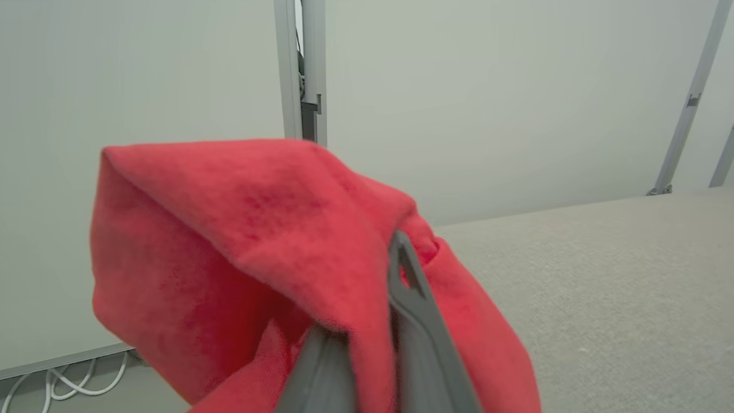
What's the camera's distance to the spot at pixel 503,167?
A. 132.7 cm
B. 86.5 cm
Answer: B
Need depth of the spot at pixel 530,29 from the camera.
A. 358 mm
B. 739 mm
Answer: B
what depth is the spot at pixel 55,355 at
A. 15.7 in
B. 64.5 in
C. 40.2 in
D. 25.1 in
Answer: D
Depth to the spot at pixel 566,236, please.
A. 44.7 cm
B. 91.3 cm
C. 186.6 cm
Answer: A
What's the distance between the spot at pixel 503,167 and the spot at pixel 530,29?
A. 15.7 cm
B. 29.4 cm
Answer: B
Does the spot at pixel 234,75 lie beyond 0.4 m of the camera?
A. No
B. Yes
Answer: B
